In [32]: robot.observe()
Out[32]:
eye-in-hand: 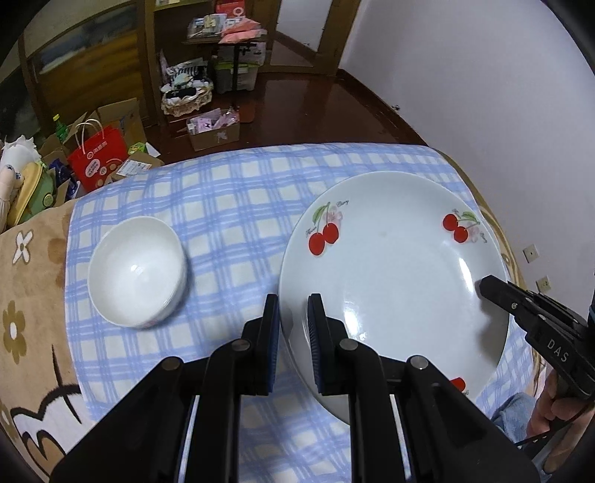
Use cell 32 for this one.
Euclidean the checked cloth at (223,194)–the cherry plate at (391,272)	26.5cm
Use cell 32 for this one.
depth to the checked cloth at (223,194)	33.0cm
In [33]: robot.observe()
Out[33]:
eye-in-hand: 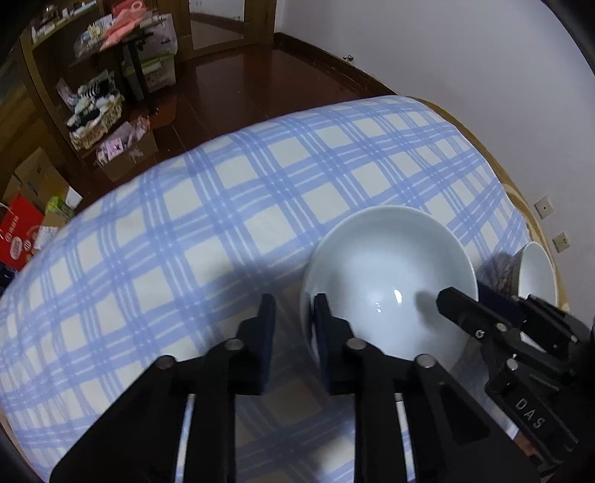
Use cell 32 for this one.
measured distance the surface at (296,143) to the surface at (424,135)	89.3cm
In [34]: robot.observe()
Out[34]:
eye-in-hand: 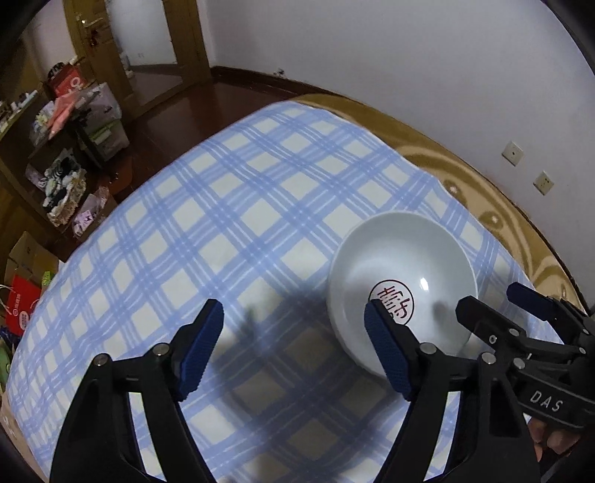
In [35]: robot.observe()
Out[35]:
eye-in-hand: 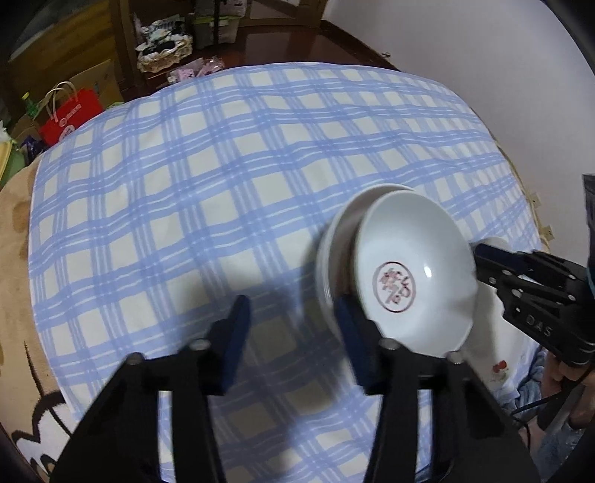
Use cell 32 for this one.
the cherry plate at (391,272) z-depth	15.9cm
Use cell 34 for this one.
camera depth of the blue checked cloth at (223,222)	21.1cm
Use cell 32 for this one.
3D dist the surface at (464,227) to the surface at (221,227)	28.9cm
